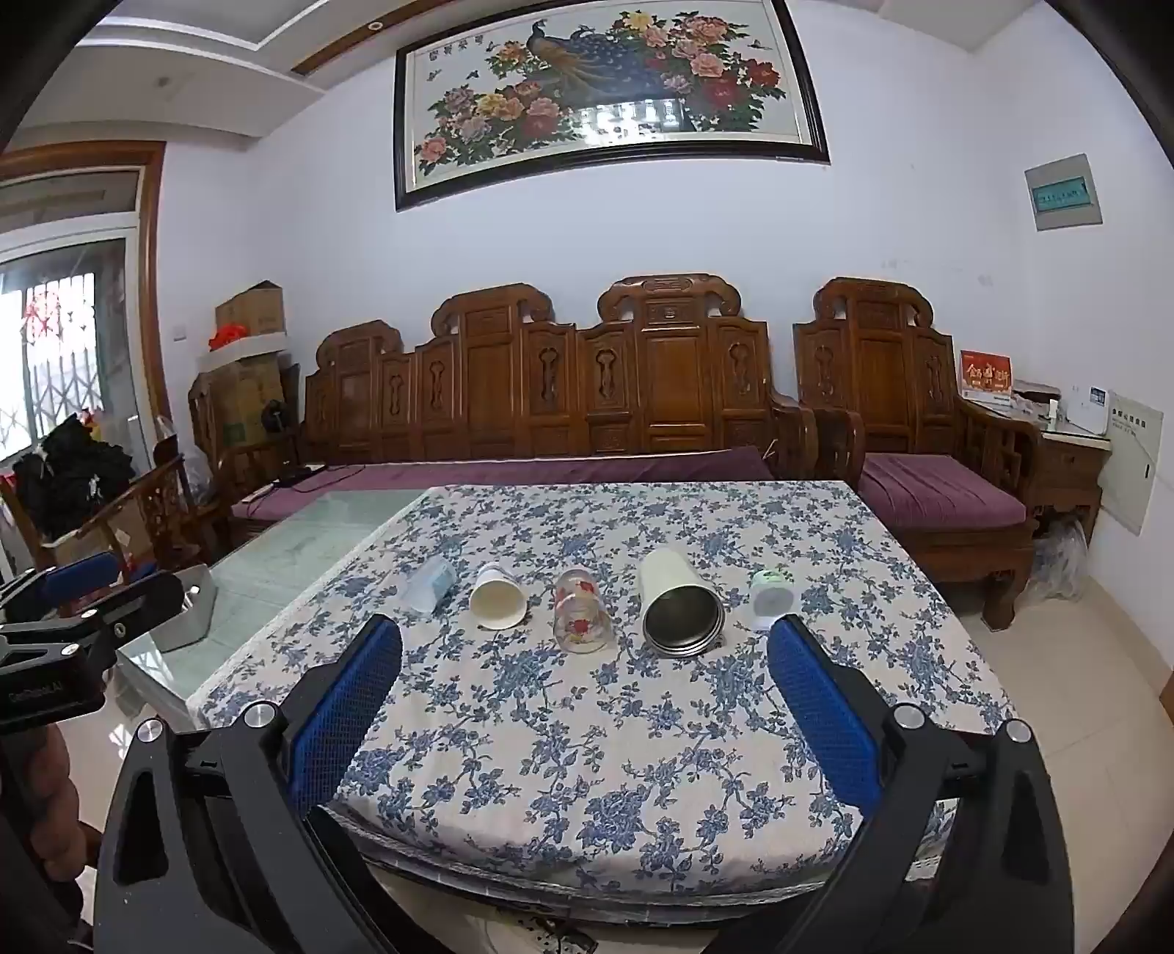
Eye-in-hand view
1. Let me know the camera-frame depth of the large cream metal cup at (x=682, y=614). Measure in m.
0.491 m or so.
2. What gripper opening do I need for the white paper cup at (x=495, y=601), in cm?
7.1 cm or so.
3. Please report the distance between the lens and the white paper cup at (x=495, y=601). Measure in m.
Roughly 0.549 m from the viewpoint.
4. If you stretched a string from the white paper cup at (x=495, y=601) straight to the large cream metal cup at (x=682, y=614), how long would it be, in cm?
Best guess: 23.0 cm.
